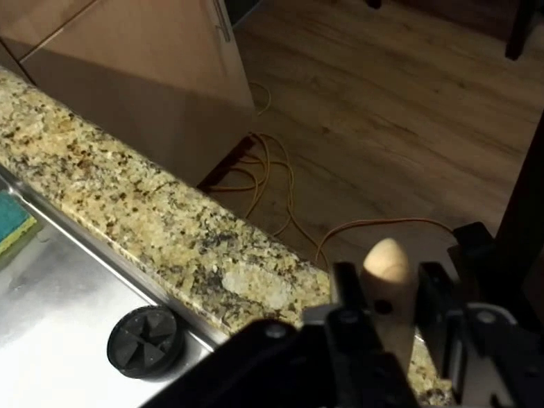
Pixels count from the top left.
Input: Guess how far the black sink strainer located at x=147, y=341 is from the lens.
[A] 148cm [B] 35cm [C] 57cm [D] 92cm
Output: [C]
